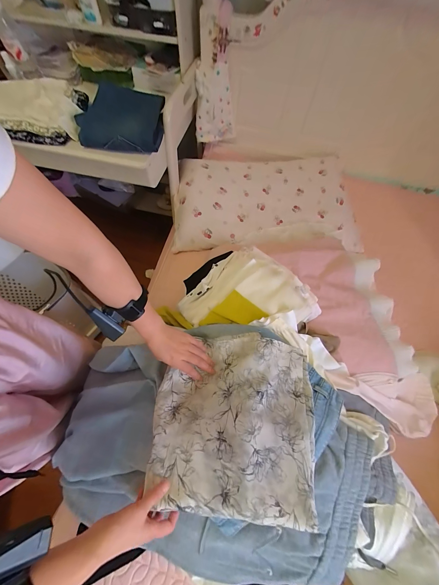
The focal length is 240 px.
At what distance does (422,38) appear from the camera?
67.7 cm

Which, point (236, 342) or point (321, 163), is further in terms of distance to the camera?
point (321, 163)

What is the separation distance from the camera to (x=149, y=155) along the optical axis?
0.73m

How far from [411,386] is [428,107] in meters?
1.05

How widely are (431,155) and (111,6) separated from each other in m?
1.42

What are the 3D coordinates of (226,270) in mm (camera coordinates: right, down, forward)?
(20, -61, 657)

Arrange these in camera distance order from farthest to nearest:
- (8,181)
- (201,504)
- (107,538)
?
1. (201,504)
2. (107,538)
3. (8,181)

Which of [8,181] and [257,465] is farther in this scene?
[257,465]

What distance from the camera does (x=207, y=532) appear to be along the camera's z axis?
43.9cm

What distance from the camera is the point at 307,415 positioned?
44.5cm

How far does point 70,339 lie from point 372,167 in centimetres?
167.9

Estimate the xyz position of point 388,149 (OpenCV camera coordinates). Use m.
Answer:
(0.848, -0.717, 1.195)

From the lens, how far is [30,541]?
25.3 cm

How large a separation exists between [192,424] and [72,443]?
0.32 metres

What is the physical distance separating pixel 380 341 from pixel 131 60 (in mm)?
1294

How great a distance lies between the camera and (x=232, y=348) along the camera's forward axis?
0.50m

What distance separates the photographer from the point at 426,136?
1.05m

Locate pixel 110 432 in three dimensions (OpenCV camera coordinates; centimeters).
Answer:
(-22.3, 28.8, 49.1)

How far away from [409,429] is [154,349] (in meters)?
0.64

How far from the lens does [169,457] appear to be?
1.330 feet

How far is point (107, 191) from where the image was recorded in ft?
4.30

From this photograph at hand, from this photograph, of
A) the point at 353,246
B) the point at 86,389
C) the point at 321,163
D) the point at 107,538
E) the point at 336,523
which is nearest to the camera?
the point at 107,538

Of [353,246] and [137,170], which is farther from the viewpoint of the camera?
[353,246]
